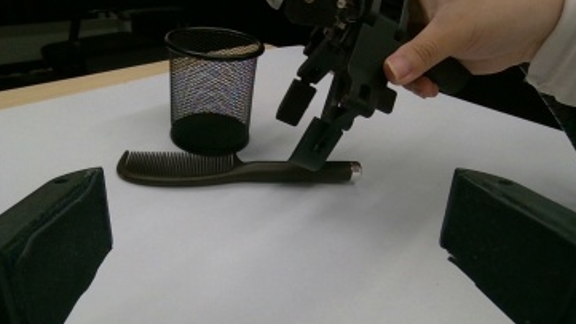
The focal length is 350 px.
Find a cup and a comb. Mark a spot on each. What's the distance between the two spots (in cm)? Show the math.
Cup: pixel (214, 117), depth ≈ 31.8 cm
Comb: pixel (150, 168), depth ≈ 30.8 cm
Gap in the image plane ≈ 7.3 cm
Depth gap = 31.8 − 30.8 = 1.0 cm
Straight-line distance = √(gap in the image plane² + depth gap²) = √(7.3² + 1.0²) = 7.4 cm
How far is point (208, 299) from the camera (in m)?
0.215
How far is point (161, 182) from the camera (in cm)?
29.6
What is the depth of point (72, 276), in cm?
7.5
